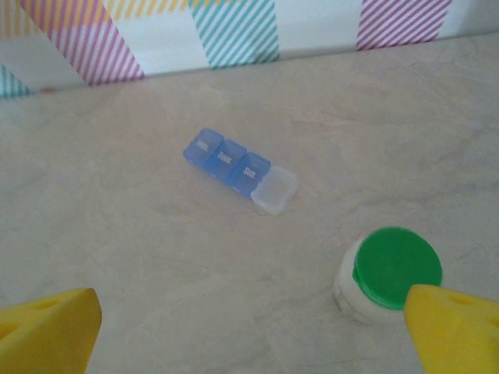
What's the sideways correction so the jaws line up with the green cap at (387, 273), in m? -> right: 0.069
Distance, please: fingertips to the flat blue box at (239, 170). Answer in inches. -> 7.9
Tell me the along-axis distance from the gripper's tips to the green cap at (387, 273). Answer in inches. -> 2.0
